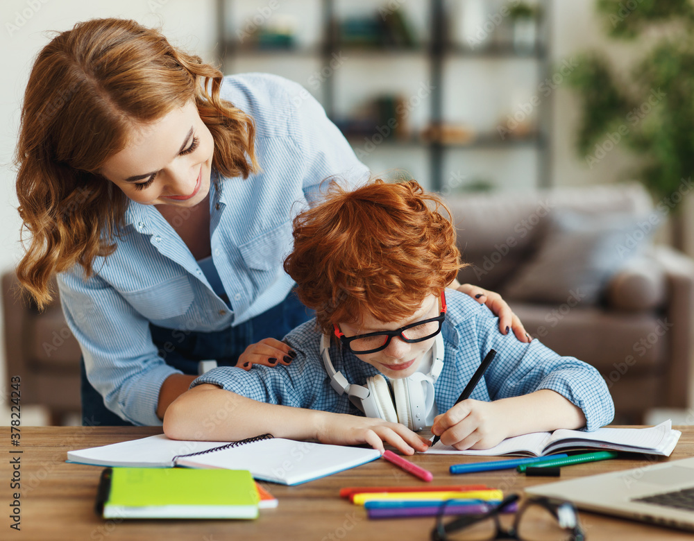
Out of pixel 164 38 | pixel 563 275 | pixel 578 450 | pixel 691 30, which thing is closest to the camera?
pixel 578 450

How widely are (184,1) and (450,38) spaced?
178cm

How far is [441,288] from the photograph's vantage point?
3.26ft

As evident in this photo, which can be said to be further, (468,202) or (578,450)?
(468,202)

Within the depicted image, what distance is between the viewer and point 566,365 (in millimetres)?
1049

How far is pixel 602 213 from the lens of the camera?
3.30 metres

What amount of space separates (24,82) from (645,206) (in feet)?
9.99

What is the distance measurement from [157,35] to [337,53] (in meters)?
3.71

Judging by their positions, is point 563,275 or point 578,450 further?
point 563,275

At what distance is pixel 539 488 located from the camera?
2.34 feet

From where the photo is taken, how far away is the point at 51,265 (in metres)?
1.12

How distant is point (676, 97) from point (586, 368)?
3752 mm

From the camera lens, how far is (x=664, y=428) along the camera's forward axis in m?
0.92

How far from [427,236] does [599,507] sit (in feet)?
1.48

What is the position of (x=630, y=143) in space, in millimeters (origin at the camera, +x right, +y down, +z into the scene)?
(1774, -792, 4250)

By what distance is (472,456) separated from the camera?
86cm

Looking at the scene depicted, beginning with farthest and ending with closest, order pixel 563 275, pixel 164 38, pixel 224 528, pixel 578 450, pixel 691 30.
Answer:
pixel 691 30, pixel 563 275, pixel 164 38, pixel 578 450, pixel 224 528

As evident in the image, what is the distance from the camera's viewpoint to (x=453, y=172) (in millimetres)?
4824

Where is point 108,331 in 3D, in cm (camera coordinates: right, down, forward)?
(-44, 11, 126)

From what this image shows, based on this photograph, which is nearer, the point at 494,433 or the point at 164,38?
the point at 494,433

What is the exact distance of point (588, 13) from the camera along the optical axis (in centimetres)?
471

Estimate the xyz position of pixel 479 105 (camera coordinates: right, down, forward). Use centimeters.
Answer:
(94, -117, 482)

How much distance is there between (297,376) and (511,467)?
1.29ft
